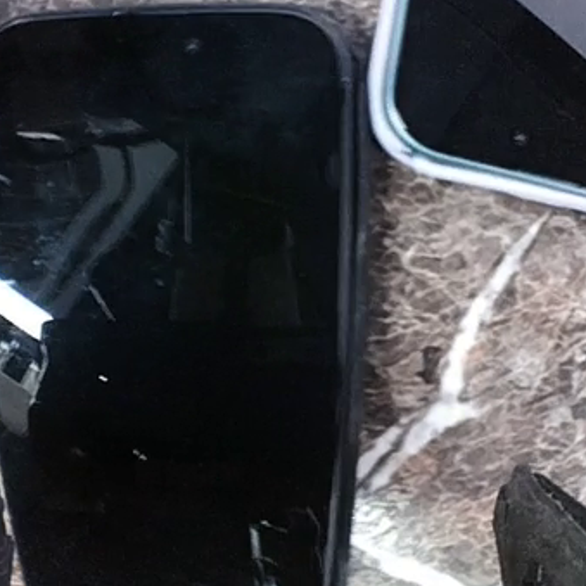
Say whether the phone @ column 541, row 71 is left of the gripper. Reply YES or NO.
NO.
Teleop check — nudging the hand 10 cm forward, would it still be short of the phone @ column 541, row 71? Reply YES or NO.
NO.
I want to point straight at the phone @ column 541, row 71. In my camera view, up or down?
Needs to go up.
